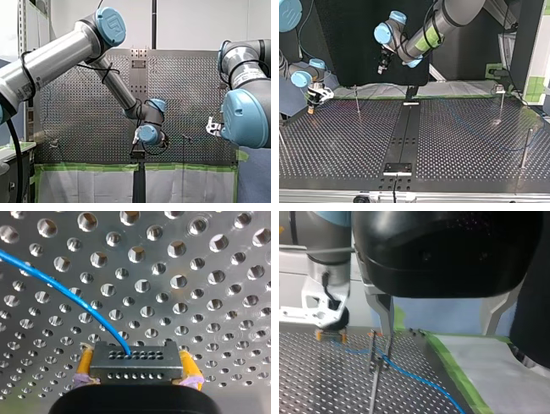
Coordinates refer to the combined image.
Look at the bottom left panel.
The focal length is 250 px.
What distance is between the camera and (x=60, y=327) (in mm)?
169

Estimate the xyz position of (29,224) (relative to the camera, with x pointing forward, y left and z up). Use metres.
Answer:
(0.122, 0.050, 0.042)

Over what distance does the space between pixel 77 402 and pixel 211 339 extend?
0.12m

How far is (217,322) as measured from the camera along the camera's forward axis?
161 mm

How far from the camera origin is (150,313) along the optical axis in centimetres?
16.0

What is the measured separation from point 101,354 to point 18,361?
10.9 centimetres

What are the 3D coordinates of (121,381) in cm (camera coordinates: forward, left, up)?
(11.4, 0.6, -3.1)

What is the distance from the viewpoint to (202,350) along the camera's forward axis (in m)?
0.18

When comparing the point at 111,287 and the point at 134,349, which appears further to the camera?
the point at 111,287

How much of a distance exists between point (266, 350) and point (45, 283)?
152mm

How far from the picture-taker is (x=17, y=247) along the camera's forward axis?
130 mm

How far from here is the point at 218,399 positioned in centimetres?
22.6

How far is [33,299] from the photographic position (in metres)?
0.15

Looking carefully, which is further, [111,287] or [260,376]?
[260,376]

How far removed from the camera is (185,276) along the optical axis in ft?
0.46

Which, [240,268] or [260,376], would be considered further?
[260,376]

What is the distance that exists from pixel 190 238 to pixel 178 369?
0.06 metres
